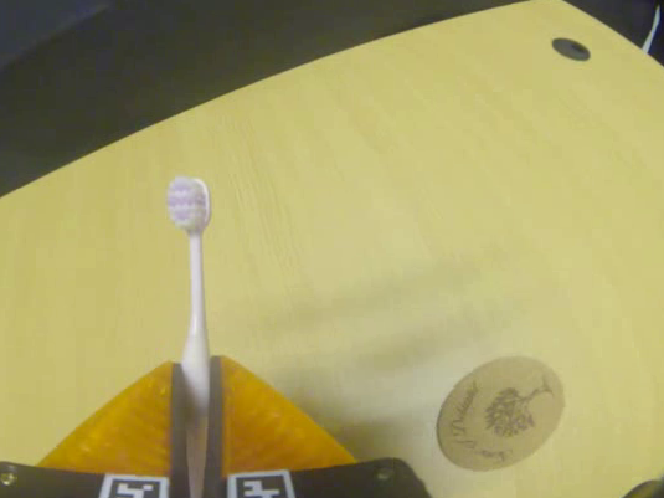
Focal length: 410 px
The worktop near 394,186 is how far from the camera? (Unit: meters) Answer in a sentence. In camera coordinates, the worktop near 394,186 has a depth of 0.364m.
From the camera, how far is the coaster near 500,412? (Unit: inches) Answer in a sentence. From where the picture was taken, the coaster near 500,412 is about 9.5in away.
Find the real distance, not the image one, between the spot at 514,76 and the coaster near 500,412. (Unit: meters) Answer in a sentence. Taking depth into account, the spot at 514,76 and the coaster near 500,412 are 0.395m apart.
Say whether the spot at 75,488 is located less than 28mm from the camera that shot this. No.
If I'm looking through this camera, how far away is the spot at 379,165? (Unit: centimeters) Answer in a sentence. From where the picture was taken, the spot at 379,165 is about 38.2cm away.
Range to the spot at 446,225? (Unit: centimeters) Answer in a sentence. The range from the camera to the spot at 446,225 is 33.2cm.
